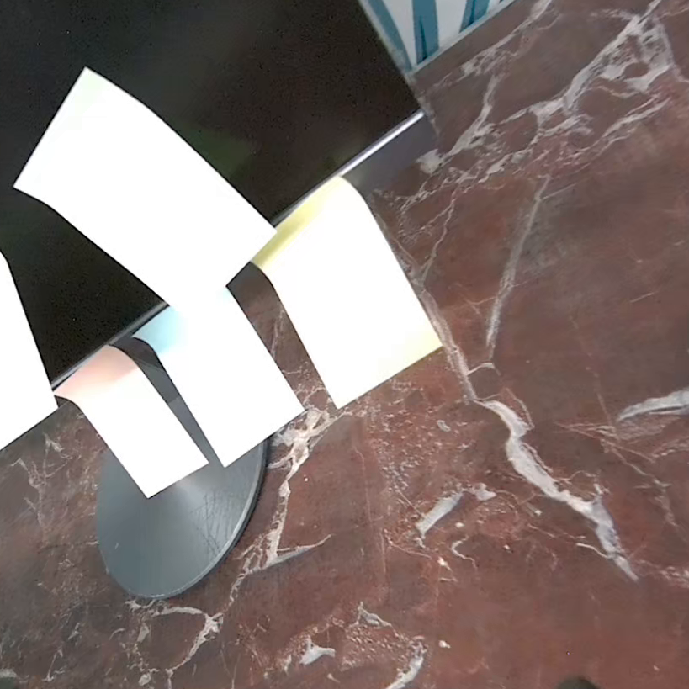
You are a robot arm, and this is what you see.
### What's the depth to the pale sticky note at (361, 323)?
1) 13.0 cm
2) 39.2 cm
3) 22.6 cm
3

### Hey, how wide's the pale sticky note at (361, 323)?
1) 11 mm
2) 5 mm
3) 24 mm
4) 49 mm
4

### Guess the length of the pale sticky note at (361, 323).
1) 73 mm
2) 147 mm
1

